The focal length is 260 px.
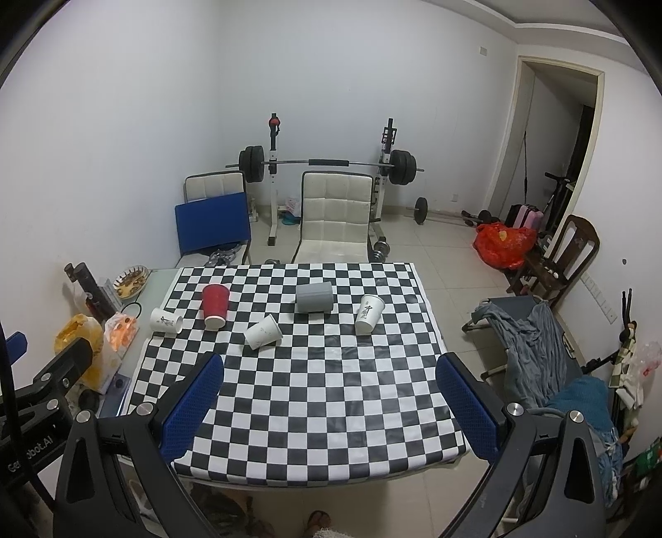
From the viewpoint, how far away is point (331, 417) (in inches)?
20.51

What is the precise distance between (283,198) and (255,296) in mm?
1862

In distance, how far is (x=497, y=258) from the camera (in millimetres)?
2022

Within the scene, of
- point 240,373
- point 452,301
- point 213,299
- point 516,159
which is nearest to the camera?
point 240,373

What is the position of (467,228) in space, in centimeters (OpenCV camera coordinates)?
(163.6, -60.6, 266.2)

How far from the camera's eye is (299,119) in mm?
1934

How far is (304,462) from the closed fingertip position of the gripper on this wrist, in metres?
0.470

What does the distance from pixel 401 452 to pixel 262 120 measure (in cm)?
241.9

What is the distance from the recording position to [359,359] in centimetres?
64.1

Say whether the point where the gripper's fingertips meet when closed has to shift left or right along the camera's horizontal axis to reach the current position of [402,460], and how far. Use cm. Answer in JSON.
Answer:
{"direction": "right", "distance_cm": 16.0}

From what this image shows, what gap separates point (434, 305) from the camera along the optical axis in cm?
174.3

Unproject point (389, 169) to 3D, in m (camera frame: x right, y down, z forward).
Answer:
(0.531, -0.979, 2.075)

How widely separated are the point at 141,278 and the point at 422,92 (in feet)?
8.424

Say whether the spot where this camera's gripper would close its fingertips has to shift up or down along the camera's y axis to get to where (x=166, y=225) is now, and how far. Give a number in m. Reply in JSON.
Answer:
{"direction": "up", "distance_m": 0.335}

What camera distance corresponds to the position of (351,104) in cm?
187.5

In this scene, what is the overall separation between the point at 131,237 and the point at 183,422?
1154 mm

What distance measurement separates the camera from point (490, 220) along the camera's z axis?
2.419 metres

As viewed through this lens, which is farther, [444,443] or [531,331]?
[531,331]

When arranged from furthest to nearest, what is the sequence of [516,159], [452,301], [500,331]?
[516,159] > [452,301] > [500,331]

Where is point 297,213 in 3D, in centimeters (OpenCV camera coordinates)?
(-30.5, -64.2, 241.2)

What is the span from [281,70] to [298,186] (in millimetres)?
1155

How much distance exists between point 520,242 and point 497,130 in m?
1.316

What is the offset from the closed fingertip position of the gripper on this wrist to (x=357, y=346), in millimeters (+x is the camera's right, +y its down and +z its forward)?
(74, 143, 539)

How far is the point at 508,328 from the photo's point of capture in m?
1.253

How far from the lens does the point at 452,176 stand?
2429 mm

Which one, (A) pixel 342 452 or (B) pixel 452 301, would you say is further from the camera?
(B) pixel 452 301
